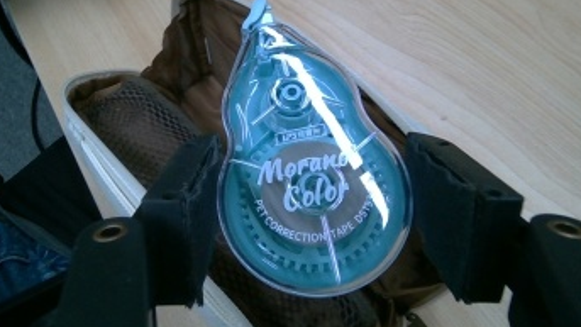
The teal correction tape dispenser has a width of 0.040 meters.
The object referred to as the teal correction tape dispenser is roughly 0.060 meters long.
From the viewpoint of this photo, the teal correction tape dispenser is 0.080 meters away.
